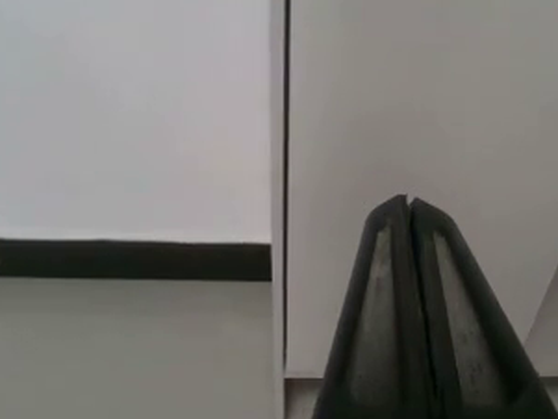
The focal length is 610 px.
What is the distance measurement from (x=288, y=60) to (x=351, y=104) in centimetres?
4.8

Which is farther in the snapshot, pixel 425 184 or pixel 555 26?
pixel 425 184

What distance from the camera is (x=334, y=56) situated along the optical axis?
1.146 ft

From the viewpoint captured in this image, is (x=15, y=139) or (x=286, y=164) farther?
(x=15, y=139)

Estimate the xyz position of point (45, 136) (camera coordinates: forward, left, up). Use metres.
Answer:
(0.704, 0.251, 0.078)

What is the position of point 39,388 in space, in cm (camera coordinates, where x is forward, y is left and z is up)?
(71.2, 26.6, -20.2)

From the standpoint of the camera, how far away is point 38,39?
637mm

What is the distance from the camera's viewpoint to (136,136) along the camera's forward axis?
699 millimetres

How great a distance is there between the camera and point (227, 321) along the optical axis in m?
0.770

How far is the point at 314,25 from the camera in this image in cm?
33.8

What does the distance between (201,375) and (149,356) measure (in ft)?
0.224

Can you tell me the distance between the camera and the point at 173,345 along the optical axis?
0.748 metres

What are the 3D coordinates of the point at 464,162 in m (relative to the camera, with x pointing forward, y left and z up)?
(0.399, -0.125, 0.032)

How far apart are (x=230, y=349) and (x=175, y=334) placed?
7.2cm

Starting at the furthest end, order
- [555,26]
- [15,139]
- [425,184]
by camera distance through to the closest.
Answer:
[15,139], [425,184], [555,26]

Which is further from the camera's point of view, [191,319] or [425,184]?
[191,319]

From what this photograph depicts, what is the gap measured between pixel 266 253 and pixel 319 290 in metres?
0.321

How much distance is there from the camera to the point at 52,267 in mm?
815

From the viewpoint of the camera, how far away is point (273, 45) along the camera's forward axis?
0.344 metres

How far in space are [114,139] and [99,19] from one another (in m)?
0.135

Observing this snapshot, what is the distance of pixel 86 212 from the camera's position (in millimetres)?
769

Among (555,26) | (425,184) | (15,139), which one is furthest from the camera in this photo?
(15,139)

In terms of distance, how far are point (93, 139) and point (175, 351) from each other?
0.260m
